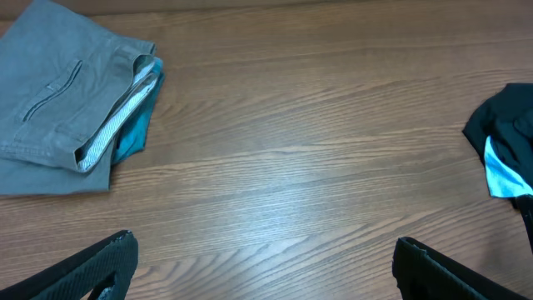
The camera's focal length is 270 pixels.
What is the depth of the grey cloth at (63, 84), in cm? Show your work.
Real size ≈ 29.4 cm
Opposite edges: (27, 194), (86, 18)
Size in the image = √((86 − 27)² + (194 − 18)²) = 186 px
Distance from the camera = focal length × real size ÷ size in the image = 270 × 29.4 ÷ 186 = 42.7 cm
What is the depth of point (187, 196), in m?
0.457
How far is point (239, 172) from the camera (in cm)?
48.2
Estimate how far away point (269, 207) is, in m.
0.462
